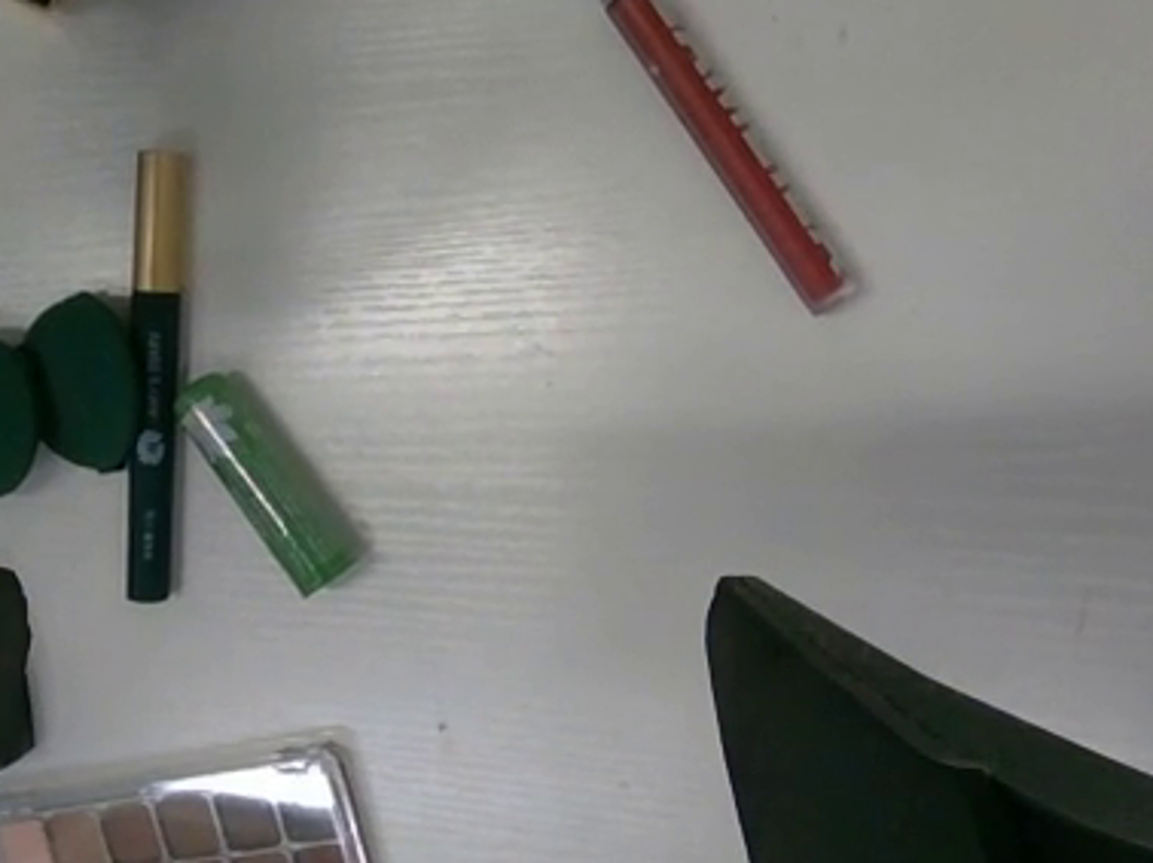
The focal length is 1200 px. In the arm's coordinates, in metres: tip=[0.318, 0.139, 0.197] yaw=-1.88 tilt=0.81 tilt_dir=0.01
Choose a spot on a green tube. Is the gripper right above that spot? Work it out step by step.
Green tube: pixel (236, 431)
Going straight down, the gripper lands at: (607, 447)
Error right in the picture ~ -0.101 m
Error up in the picture ~ 0.003 m
Picture right, in the arm's axes = (cos(yaw), sin(yaw)) = (cos(-1.88), sin(-1.88)) = (-0.304, -0.953)
Picture up, in the arm's axes = (-sin(yaw), cos(yaw)) = (0.953, -0.304)
Move = error right * picture right + error up * picture up = -0.101 * (-0.304, -0.953) + 0.003 * (0.953, -0.304) = (0.034, 0.095) m
Goal = tip + move = (0.318, 0.139) + (0.034, 0.095) = (0.352, 0.234) m
Length of the move = sqrt(0.034**2 + 0.095**2) = 0.101 m
Lined up (within 0.02 m)? 0.101 >= 0.02, so no
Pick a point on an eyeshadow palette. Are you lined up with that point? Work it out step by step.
Eyeshadow palette: pixel (221, 843)
Going straight down, the gripper lands at: (607, 447)
Error right in the picture ~ -0.115 m
Error up in the picture ~ -0.125 m
Picture right, in the arm's axes = (cos(yaw), sin(yaw)) = (cos(-1.88), sin(-1.88)) = (-0.304, -0.953)
Picture up, in the arm's axes = (-sin(yaw), cos(yaw)) = (0.953, -0.304)
Move = error right * picture right + error up * picture up = -0.115 * (-0.304, -0.953) + (-0.125) * (0.953, -0.304) = (-0.084, 0.148) m
Goal = tip + move = (0.318, 0.139) + (-0.084, 0.148) = (0.234, 0.287) m
Length of the move = sqrt((-0.084)**2 + 0.148**2) = 0.170 m
Lined up (within 0.02 m)? 0.170 >= 0.02, so no
